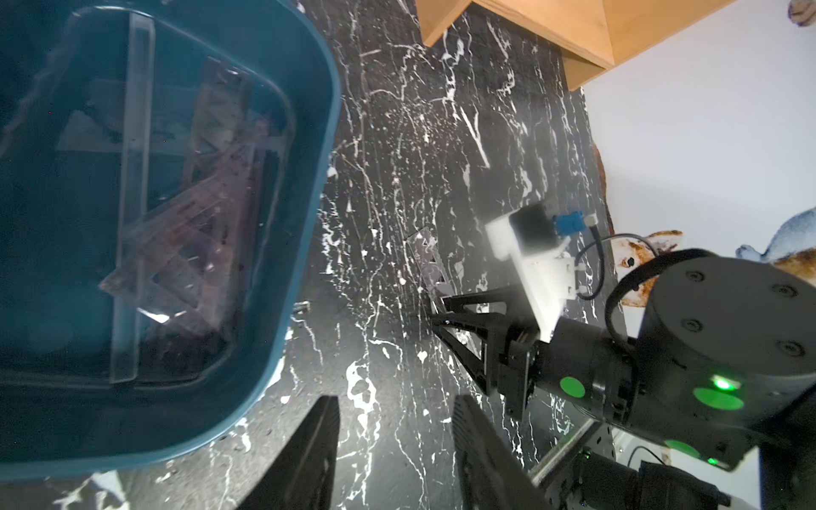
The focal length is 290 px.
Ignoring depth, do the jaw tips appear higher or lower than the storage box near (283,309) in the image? lower
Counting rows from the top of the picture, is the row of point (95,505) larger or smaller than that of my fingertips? larger
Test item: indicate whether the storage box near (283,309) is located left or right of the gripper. left
